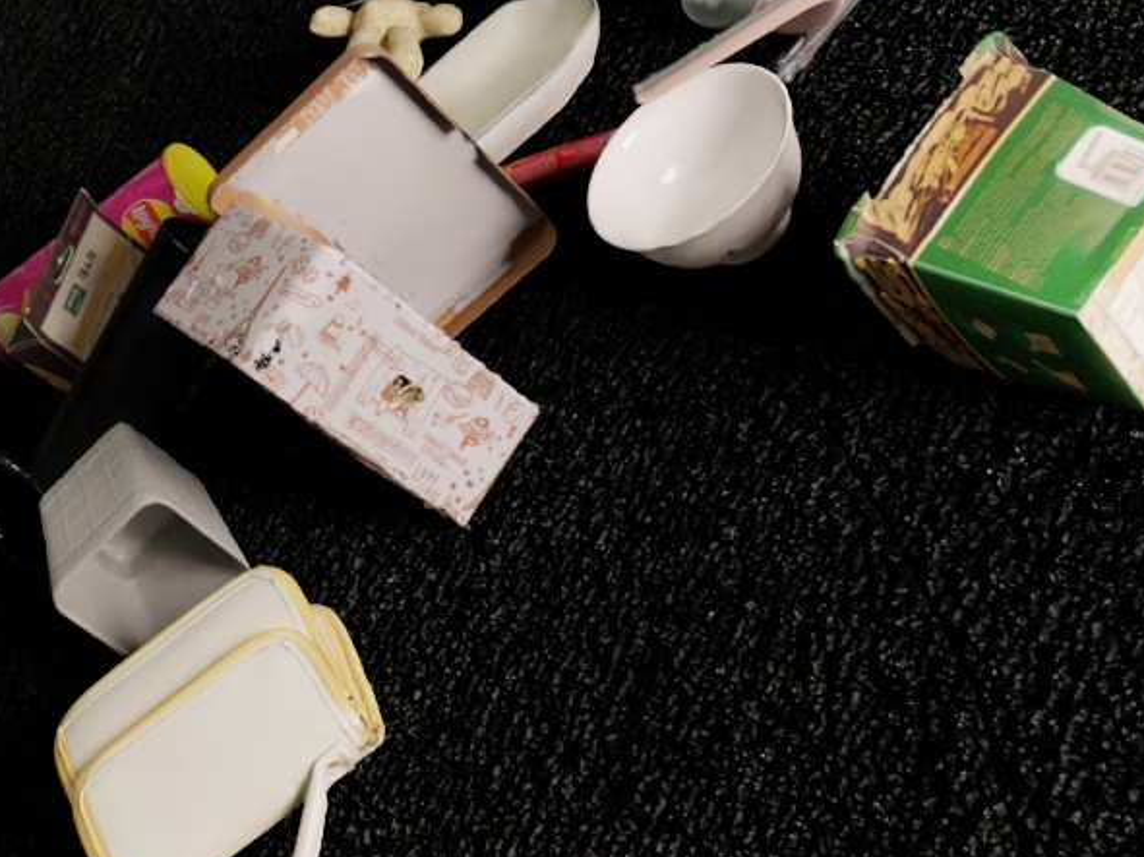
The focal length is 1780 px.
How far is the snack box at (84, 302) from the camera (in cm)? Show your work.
Opposite edges: (112, 220), (35, 373)
Actual span ≈ 11.9 cm
Span in pixels = √((112 − 35)² + (373 − 220)²) = 171 px
Depth = focal length × actual span / span in pixels = 1780 × 11.9 / 171 = 123.9 cm
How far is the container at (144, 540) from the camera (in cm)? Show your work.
Opposite edges: (78, 459), (188, 611)
Actual span ≈ 11.3 cm
Span in pixels = √((188 − 78)² + (611 − 459)²) = 188 px
Depth = focal length × actual span / span in pixels = 1780 × 11.3 / 188 = 107.0 cm
